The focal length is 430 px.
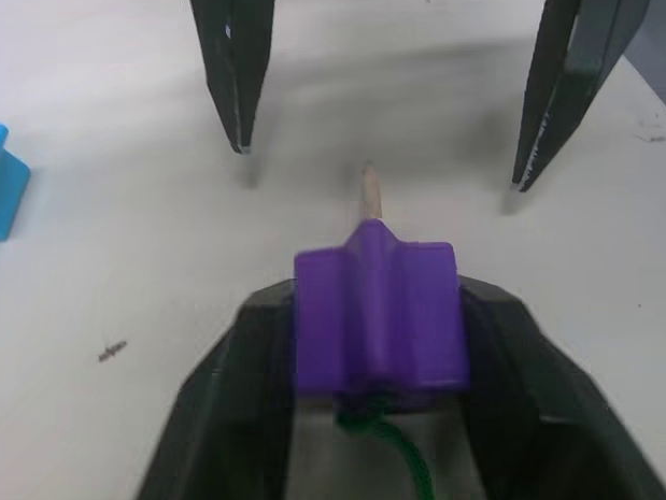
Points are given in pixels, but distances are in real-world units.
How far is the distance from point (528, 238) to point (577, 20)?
0.161 feet

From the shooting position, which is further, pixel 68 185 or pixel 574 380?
pixel 68 185

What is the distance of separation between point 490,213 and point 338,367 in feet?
0.213

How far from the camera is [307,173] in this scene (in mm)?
127

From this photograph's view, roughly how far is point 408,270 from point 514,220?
46mm

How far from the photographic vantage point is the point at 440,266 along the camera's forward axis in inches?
3.22

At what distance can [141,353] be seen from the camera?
102 mm

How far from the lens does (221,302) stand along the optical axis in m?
0.106

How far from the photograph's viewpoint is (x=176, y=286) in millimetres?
110

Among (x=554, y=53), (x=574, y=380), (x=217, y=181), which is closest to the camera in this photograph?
(x=574, y=380)

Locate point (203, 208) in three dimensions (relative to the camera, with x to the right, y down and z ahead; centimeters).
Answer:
(-3.7, -1.2, 12.3)

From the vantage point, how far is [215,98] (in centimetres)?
10.5

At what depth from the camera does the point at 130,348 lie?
0.103 meters

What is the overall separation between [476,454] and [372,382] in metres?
0.025

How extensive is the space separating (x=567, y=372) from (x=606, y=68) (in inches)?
2.56

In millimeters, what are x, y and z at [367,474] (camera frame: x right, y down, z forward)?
(7, 44, 83)

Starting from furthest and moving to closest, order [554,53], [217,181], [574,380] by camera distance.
[217,181], [554,53], [574,380]

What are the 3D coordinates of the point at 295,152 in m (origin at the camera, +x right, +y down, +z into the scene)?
(-0.012, -0.030, 0.132)

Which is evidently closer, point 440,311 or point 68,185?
point 440,311

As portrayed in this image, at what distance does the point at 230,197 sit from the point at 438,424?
0.268ft

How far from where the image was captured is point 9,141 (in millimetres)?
154

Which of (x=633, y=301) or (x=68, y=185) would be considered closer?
(x=633, y=301)

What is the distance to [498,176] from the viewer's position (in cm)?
11.9
